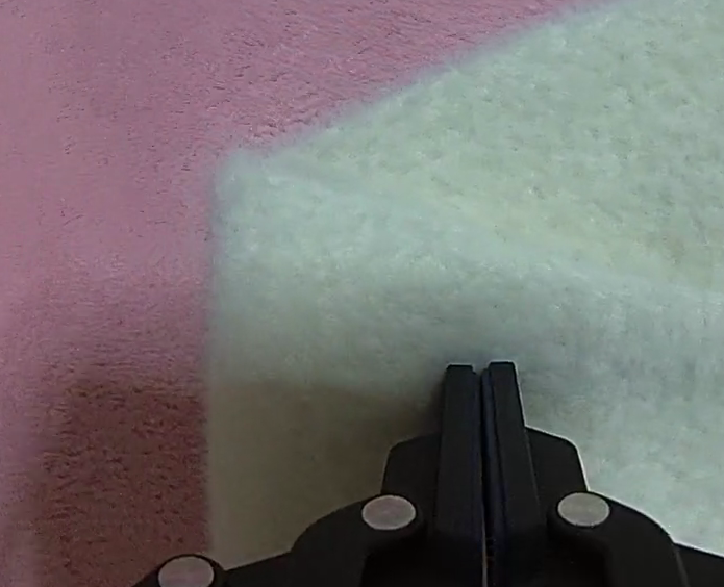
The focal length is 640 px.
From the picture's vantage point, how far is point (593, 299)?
11.5 cm

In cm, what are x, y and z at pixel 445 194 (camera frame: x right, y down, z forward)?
(1.6, -1.9, 12.1)

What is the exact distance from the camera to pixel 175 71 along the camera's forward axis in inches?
5.18

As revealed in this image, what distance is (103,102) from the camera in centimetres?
13.3

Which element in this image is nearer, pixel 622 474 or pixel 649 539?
pixel 649 539

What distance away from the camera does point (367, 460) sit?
4.61 inches

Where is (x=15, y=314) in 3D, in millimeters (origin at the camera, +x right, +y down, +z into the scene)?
(-77, 7, 128)

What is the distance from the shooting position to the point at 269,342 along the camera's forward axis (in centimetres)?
12.2

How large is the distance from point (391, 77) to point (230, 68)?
3.5 cm

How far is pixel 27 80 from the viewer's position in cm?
13.6

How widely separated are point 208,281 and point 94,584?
7.1 cm

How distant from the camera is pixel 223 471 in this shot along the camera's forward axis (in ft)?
0.393

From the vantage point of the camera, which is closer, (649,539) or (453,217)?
(649,539)

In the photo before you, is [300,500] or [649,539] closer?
[649,539]

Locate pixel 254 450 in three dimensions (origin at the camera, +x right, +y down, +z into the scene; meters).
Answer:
(-0.021, 0.030, 0.120)

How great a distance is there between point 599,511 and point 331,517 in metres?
0.035

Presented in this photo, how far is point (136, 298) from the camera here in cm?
12.6

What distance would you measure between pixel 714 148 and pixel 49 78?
0.150m

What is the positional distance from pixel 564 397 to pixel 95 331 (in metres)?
0.094

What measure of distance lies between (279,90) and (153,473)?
0.268ft

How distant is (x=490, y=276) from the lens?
11.8cm
